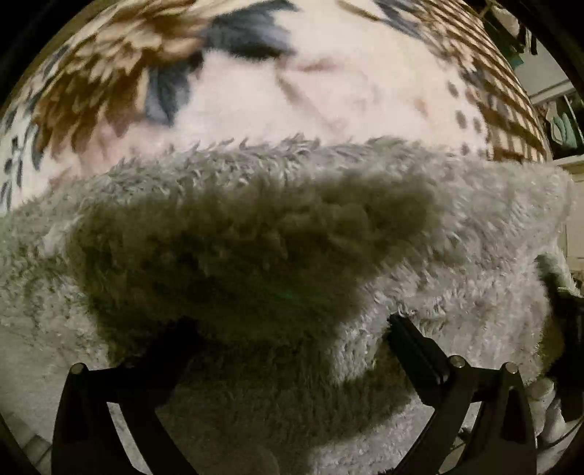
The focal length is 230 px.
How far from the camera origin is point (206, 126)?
66 millimetres

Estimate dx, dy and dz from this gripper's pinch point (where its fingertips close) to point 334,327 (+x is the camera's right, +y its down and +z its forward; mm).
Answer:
(16, -5, -49)

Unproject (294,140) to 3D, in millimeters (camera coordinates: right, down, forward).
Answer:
(0, -38, 72)

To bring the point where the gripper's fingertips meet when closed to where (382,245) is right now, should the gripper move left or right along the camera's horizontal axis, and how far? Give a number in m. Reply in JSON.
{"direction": "right", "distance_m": 0.033}

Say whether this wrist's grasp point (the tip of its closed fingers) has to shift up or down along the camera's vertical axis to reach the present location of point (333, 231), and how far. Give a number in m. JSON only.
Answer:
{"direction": "up", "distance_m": 0.041}

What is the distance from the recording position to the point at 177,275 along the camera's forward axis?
2.83 inches

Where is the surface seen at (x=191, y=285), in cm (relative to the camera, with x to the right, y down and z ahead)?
(-3.7, 1.3, 7.3)

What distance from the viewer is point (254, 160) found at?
0.071 meters

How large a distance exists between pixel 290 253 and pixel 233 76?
6.8 centimetres

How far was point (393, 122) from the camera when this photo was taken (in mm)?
74

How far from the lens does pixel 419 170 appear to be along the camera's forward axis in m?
0.079

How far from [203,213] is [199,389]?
0.241ft

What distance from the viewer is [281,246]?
0.075 meters

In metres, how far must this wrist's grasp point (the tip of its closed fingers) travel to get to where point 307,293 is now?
0.055

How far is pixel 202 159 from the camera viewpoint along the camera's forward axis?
0.223 ft

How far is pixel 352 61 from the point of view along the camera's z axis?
0.064m

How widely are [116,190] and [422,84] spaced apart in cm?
13.8

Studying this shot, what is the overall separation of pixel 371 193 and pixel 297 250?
3.4 centimetres

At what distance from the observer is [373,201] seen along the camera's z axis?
76mm

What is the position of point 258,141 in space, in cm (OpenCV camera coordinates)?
(-1.3, -3.7, 7.0)

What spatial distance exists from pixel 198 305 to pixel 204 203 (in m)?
0.037

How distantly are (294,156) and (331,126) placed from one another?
18mm
